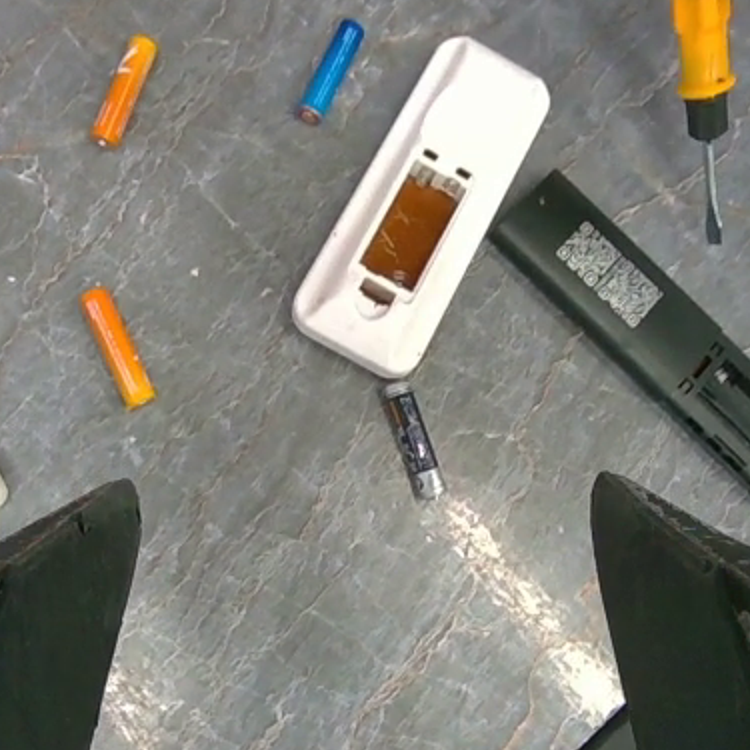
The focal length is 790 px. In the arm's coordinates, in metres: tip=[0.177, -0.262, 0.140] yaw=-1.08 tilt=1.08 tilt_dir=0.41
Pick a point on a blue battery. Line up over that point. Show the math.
Blue battery: pixel (329, 77)
Going straight down, the gripper lands at: (310, 532)
Gap right in the picture ~ 0.004 m
Gap up in the picture ~ 0.167 m
Picture right, in the arm's axes = (cos(yaw), sin(yaw)) = (cos(-1.08), sin(-1.08)) = (0.471, -0.882)
Picture up, in the arm's axes = (-sin(yaw), cos(yaw)) = (0.882, 0.471)
Move = gap right * picture right + gap up * picture up = 0.004 * (0.471, -0.882) + 0.167 * (0.882, 0.471) = (0.149, 0.075) m
New position = tip + move = (0.177, -0.262) + (0.149, 0.075) = (0.326, -0.187) m
Length of the move = sqrt(0.149**2 + 0.075**2) = 0.167 m
Lined up to begin with (within 0.02 m)? 0.167 >= 0.02, so no
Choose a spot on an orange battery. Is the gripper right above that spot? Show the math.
Orange battery: pixel (97, 303)
Going straight down, the gripper lands at: (310, 532)
Gap right in the picture ~ -0.074 m
Gap up in the picture ~ 0.076 m
Picture right, in the arm's axes = (cos(yaw), sin(yaw)) = (cos(-1.08), sin(-1.08)) = (0.471, -0.882)
Picture up, in the arm's axes = (-sin(yaw), cos(yaw)) = (0.882, 0.471)
Move = gap right * picture right + gap up * picture up = -0.074 * (0.471, -0.882) + 0.076 * (0.882, 0.471) = (0.032, 0.101) m
New position = tip + move = (0.177, -0.262) + (0.032, 0.101) = (0.209, -0.161) m
Length of the move = sqrt(0.032**2 + 0.101**2) = 0.106 m
Lined up (within 0.02 m)? 0.106 >= 0.02, so no
